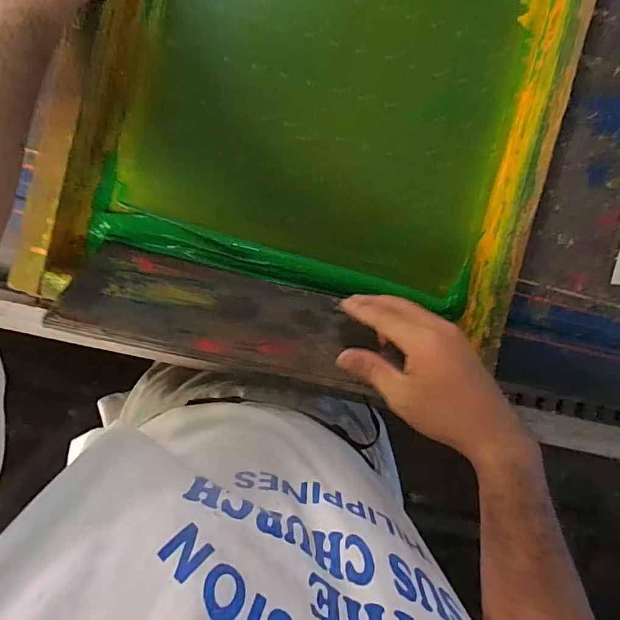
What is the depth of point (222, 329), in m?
0.431
